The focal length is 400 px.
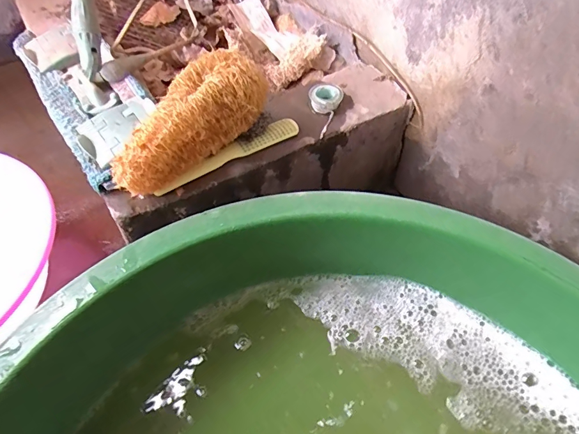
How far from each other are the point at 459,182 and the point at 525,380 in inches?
11.08

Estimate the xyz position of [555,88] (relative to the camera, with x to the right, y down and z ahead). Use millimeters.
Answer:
(282, -137, 429)

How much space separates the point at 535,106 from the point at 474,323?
0.876ft

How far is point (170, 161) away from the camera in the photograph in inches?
18.00

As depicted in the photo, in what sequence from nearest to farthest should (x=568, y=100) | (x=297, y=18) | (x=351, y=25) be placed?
1. (x=568, y=100)
2. (x=351, y=25)
3. (x=297, y=18)

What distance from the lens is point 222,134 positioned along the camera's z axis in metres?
0.484

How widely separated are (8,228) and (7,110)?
38.2cm

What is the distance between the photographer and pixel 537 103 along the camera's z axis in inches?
17.87

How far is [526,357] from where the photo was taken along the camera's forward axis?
477mm

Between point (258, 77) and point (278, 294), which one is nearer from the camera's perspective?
point (258, 77)

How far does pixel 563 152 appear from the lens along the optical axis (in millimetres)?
445

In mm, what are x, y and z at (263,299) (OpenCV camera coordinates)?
(-34, 109, 534)

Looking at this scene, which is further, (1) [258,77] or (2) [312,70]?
(2) [312,70]

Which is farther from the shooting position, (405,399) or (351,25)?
(351,25)

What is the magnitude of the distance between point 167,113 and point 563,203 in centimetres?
46.1

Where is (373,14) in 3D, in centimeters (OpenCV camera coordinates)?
(12.7, -30.7, 61.0)

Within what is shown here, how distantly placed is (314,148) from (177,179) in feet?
0.623

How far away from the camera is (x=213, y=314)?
0.526 m

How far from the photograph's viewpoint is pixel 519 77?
0.460 meters

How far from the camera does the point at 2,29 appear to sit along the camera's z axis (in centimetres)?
101.1

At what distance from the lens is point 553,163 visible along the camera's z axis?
0.461 metres

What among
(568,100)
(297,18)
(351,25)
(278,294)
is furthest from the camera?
(297,18)

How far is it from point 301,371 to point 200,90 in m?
0.348
